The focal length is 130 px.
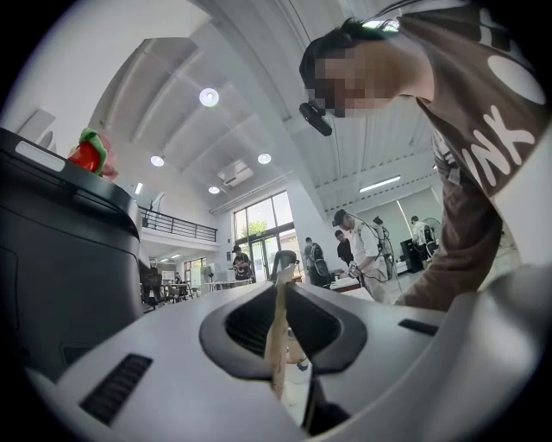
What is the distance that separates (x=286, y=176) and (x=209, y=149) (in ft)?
12.145

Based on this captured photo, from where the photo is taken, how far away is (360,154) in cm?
207.5

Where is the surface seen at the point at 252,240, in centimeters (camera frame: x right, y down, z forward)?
(-121.6, 101.7, 620.1)

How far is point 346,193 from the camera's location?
3.734 metres

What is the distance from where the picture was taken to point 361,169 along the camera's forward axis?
8.698 feet

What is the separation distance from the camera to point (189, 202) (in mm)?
6114

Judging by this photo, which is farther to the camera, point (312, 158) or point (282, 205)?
point (282, 205)

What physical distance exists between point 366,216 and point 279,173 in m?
4.130

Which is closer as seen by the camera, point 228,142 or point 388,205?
point 388,205

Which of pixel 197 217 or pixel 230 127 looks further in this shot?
pixel 197 217

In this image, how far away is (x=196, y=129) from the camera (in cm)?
398.8

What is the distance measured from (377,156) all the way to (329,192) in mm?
1405

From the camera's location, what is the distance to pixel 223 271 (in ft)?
9.176

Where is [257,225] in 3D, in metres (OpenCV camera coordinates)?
(-0.973, 0.306, 6.301)

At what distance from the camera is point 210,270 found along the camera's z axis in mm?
6026

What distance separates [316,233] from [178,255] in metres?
7.924

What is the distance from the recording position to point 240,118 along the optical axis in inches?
146.99

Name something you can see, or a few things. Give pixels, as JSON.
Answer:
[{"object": "pale wooden toothbrush", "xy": [276, 340]}]
